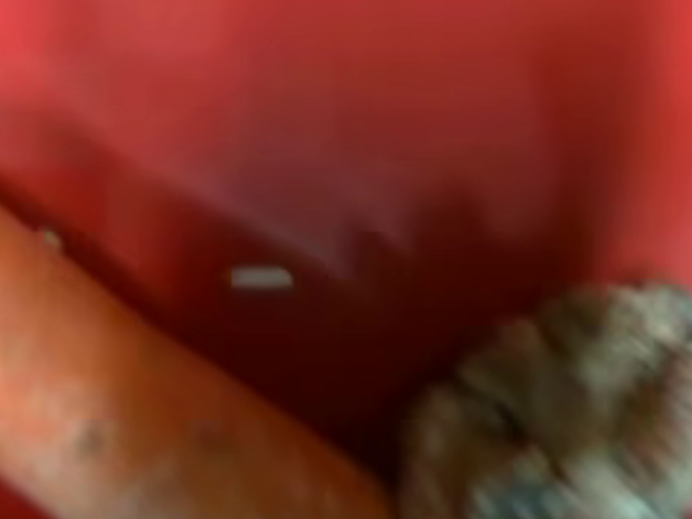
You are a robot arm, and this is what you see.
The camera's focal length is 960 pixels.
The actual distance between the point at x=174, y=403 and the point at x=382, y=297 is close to 3.1 cm.
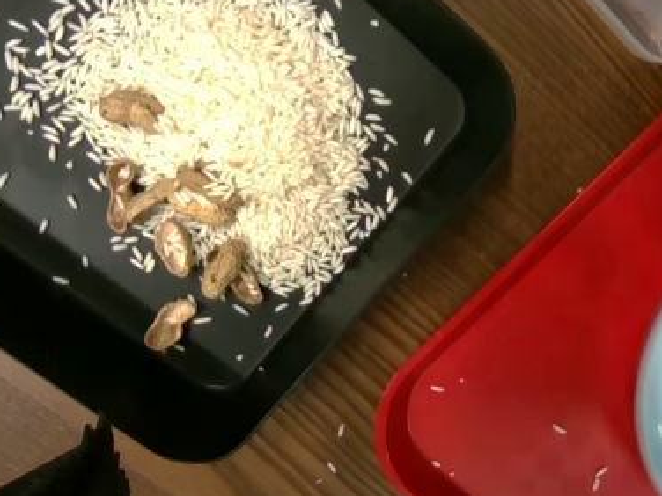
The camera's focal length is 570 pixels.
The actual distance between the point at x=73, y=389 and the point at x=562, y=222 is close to 19.5 cm.
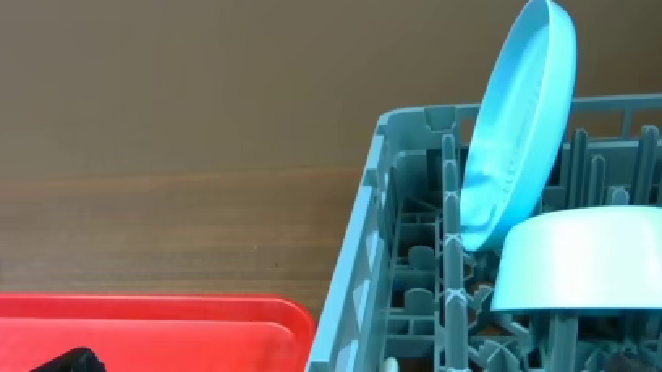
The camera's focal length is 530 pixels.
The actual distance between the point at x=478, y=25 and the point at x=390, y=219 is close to 25.1 cm.
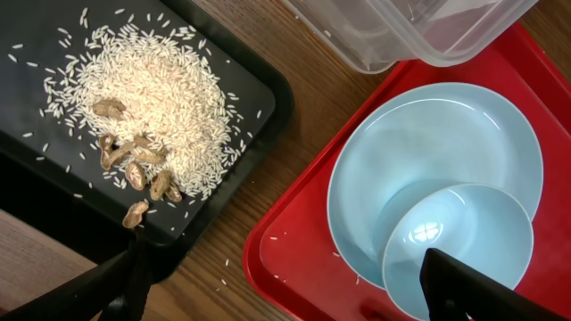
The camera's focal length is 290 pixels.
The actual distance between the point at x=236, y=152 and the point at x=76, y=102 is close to 12.5 cm.
